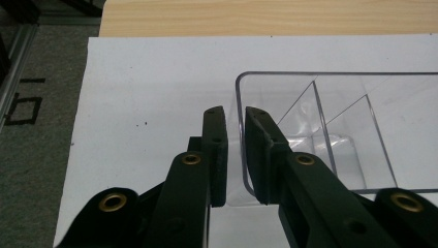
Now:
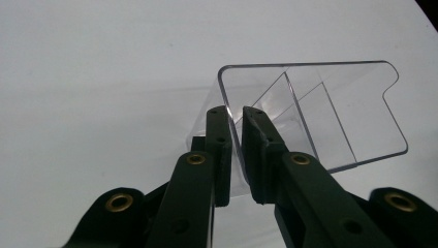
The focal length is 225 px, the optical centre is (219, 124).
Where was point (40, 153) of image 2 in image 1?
hidden
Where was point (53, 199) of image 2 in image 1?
out of view
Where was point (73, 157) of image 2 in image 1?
hidden
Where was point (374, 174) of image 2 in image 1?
out of view
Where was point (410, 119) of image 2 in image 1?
out of view
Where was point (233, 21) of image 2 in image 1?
out of view
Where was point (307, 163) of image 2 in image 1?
on the gripper
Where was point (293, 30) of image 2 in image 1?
out of view
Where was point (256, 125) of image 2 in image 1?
on the gripper
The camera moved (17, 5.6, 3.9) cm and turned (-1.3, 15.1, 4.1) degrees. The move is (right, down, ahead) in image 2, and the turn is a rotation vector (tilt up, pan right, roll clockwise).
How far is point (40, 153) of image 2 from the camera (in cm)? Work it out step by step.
In image 1: hidden, so can't triangulate
Estimated depth ≈ 16.3 cm
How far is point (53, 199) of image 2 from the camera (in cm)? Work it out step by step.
In image 1: out of view, so can't triangulate
Estimated depth ≈ 15.4 cm
